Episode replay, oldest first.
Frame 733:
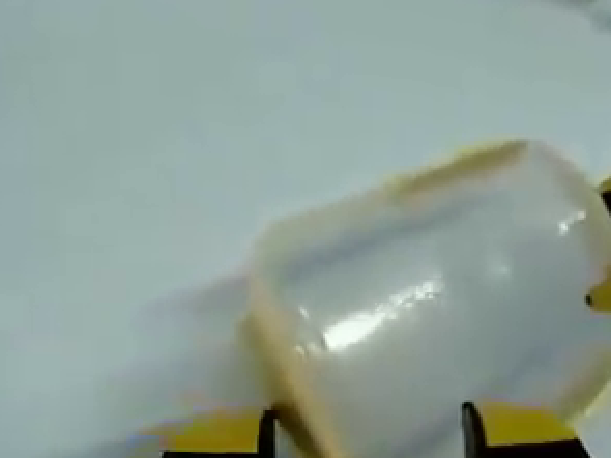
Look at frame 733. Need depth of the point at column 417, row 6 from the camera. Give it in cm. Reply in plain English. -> The camera sees the point at column 417, row 6 at a depth of 32.7 cm.
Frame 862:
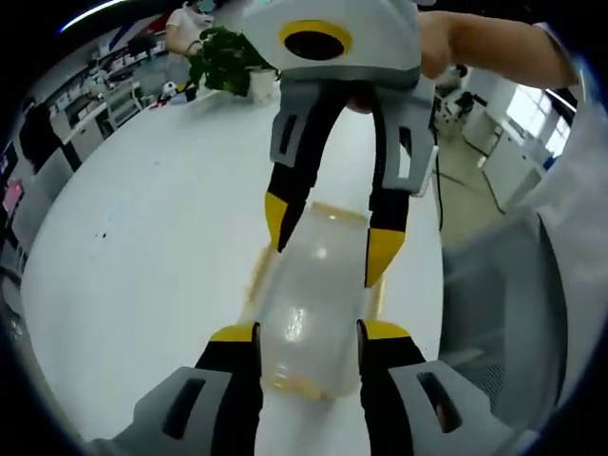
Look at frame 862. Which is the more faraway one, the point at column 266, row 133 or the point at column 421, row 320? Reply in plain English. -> Given the point at column 266, row 133 and the point at column 421, row 320, the farther one from the lens is the point at column 266, row 133.
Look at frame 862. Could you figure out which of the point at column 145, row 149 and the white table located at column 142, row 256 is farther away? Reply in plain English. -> For the point at column 145, row 149 versus the white table located at column 142, row 256, the deeper object is the point at column 145, row 149.
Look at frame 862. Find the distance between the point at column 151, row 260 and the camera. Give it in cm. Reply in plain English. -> The point at column 151, row 260 sits 23.0 cm from the camera.
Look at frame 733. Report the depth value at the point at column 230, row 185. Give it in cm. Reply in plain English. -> The distance between the lens and the point at column 230, row 185 is 21.3 cm.
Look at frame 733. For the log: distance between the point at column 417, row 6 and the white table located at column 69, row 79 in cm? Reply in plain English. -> A straight line from the point at column 417, row 6 to the white table located at column 69, row 79 would be 27.5 cm long.
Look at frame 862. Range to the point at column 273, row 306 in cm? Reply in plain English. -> The camera sees the point at column 273, row 306 at a depth of 22.1 cm.
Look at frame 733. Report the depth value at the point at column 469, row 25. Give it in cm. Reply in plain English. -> Seen from the camera, the point at column 469, row 25 lies at a depth of 34.4 cm.
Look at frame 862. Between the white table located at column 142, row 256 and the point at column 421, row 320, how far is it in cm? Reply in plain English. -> Measured point to point, the point at column 421, row 320 and the white table located at column 142, row 256 are 41.2 cm apart.
